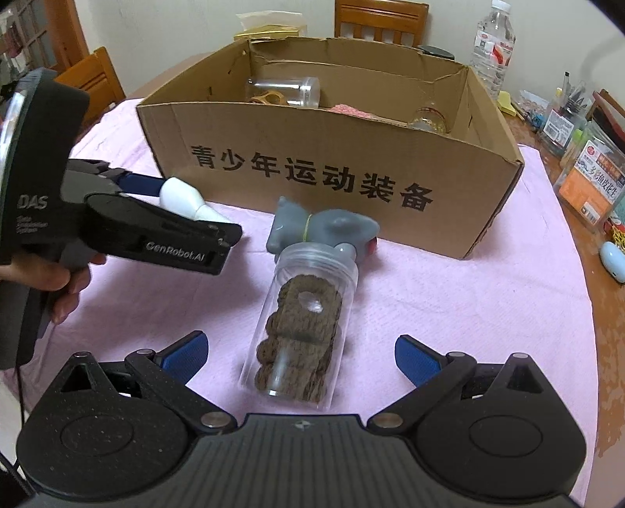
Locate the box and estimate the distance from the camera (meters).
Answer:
(313, 172), 0.199 meters

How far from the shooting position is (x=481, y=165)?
0.15 m

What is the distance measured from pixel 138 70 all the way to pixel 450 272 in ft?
6.72

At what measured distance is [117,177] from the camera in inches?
7.60

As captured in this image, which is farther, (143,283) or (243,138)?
(143,283)

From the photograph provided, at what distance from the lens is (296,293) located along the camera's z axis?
16.5 cm

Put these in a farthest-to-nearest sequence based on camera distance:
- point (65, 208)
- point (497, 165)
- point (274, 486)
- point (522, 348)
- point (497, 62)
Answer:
1. point (497, 62)
2. point (522, 348)
3. point (497, 165)
4. point (65, 208)
5. point (274, 486)

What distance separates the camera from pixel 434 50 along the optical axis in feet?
1.21

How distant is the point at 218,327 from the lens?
19.6cm

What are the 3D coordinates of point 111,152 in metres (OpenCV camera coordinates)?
(-0.274, -0.166, 0.330)

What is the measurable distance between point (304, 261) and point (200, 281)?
94mm

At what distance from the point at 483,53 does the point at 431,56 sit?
17.0 cm

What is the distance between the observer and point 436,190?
17.5 cm

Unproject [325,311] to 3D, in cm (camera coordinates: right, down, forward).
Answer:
(1.3, 2.4, 16.2)

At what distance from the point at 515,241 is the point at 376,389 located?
20.2 centimetres

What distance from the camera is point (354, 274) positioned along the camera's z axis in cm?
17.8

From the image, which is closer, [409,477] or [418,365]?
[409,477]

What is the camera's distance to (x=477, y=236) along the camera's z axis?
193mm

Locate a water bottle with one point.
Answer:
(492, 43)
